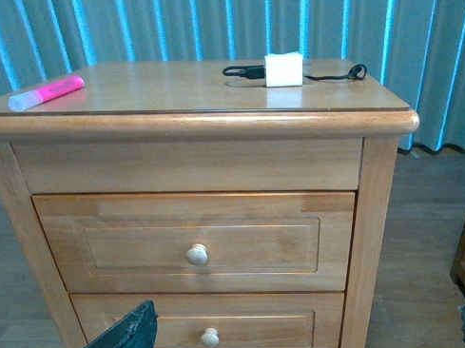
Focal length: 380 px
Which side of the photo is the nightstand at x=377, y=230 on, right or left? right
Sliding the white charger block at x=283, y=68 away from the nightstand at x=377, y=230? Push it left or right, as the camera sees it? left
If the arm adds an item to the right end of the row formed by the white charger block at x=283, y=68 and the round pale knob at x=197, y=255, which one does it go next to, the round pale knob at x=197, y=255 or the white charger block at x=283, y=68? the white charger block
